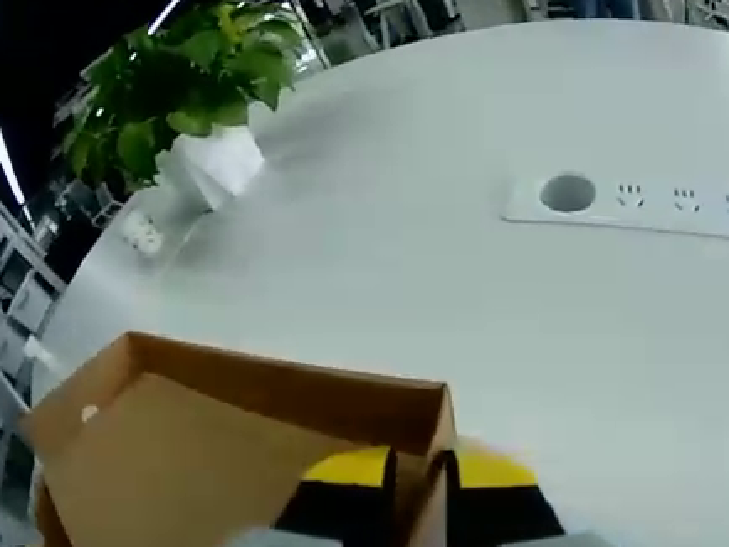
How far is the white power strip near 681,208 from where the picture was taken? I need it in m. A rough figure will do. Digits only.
0.16

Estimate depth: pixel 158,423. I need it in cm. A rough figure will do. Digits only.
21

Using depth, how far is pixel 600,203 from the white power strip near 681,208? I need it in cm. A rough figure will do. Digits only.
6

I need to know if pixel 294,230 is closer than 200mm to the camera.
no

